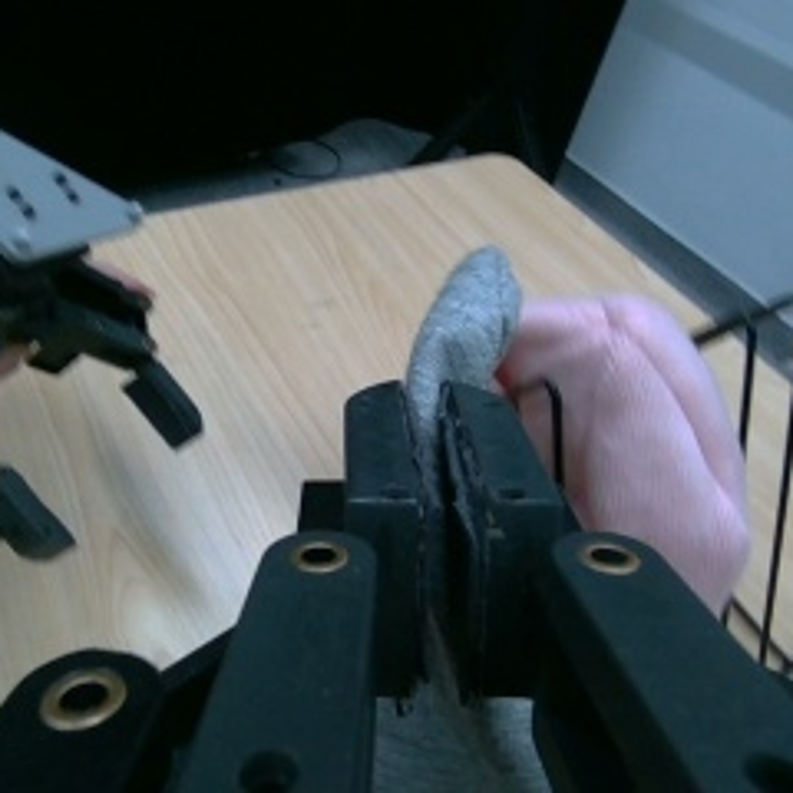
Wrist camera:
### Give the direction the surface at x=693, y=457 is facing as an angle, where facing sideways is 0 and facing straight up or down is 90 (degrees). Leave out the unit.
47

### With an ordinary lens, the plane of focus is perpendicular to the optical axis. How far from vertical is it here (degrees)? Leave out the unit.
45

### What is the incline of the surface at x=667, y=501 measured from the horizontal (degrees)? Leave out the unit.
48

